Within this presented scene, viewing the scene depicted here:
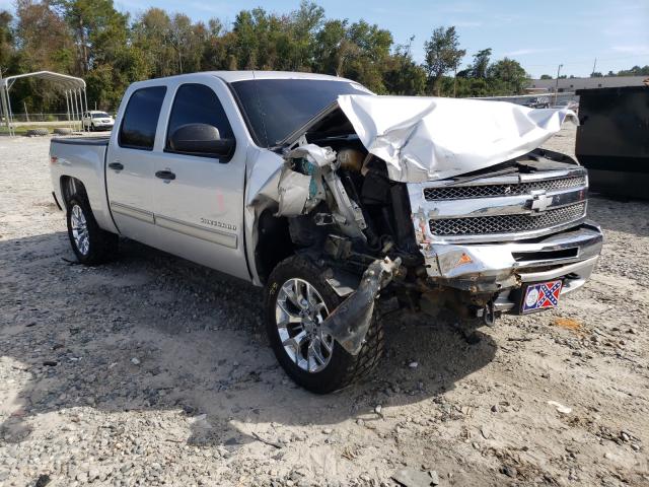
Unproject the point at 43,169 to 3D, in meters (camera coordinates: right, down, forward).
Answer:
(-8.15, -2.13, 15.92)

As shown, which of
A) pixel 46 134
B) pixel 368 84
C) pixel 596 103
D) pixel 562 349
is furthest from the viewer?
pixel 368 84

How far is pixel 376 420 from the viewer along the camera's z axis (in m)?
3.22

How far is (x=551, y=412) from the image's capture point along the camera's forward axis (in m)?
3.28

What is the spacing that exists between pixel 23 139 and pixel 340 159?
3290 centimetres

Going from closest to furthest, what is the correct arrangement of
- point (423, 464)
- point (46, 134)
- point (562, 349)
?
1. point (423, 464)
2. point (562, 349)
3. point (46, 134)

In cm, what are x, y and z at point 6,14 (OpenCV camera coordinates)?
(-3264, -2348, 5647)

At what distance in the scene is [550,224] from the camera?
3.42 m

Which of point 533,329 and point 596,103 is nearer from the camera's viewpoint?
point 533,329

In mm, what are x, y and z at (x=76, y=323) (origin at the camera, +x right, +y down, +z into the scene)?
(-2129, 684, 4723)

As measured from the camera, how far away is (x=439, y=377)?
367cm

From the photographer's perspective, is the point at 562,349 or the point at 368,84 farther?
the point at 368,84

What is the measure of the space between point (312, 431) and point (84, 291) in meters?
3.39

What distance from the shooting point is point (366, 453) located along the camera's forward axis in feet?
9.61

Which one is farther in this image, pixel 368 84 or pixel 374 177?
pixel 368 84

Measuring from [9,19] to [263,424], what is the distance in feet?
219

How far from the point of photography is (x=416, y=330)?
4363 mm

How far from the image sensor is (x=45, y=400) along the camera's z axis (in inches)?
139

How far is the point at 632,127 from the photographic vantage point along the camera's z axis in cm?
945

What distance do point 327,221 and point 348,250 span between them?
10.0 inches

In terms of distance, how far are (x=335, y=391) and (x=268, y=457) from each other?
0.61 metres

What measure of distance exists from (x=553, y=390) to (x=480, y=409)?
1.86ft

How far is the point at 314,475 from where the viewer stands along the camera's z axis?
2777 mm
